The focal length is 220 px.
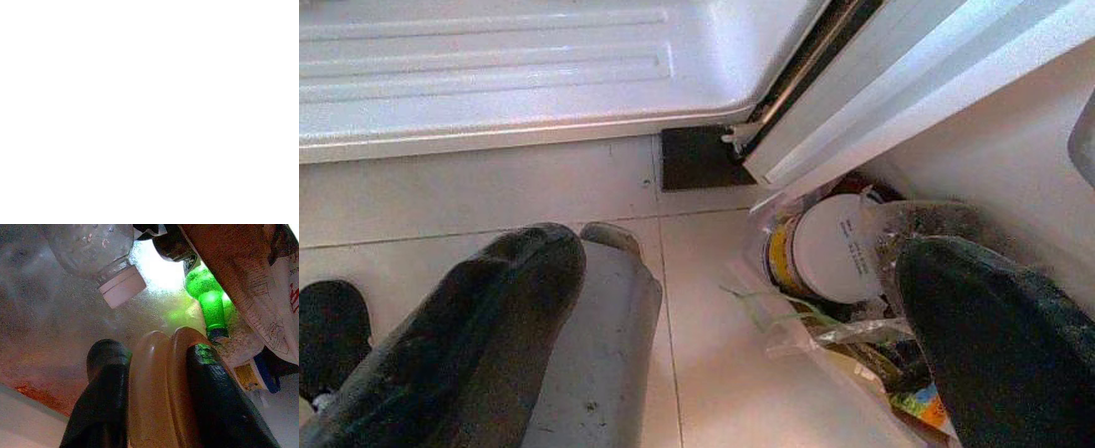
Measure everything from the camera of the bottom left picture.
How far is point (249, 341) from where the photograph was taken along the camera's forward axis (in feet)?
1.04

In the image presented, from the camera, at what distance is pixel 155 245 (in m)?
0.27

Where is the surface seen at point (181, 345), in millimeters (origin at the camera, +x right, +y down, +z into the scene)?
(13, 4, 85)

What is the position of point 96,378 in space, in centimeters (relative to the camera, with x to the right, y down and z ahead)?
(-1.7, 1.4, 6.8)

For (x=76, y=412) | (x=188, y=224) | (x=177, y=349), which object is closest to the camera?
(x=76, y=412)

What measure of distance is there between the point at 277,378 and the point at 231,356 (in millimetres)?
166

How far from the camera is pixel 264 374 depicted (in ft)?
1.27

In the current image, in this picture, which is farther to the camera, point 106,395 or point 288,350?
point 288,350

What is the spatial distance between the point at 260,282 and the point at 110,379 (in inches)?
8.57

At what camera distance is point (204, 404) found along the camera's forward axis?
0.06m

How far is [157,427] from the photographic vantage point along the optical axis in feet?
0.21

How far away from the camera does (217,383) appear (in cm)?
6.3

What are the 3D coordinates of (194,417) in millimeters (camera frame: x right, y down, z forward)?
(13, 24, 66)

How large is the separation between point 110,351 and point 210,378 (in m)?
0.04

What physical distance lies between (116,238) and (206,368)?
9.9 centimetres

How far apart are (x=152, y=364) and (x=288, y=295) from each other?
218 mm

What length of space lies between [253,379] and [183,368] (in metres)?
0.37

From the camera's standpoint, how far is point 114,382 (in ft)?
0.21

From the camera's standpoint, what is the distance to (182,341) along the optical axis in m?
0.09

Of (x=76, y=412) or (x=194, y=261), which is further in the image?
(x=194, y=261)

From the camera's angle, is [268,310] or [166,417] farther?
[268,310]

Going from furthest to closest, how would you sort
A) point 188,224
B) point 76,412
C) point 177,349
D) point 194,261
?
point 194,261 > point 188,224 > point 177,349 > point 76,412

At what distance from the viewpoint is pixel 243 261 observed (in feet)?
0.74
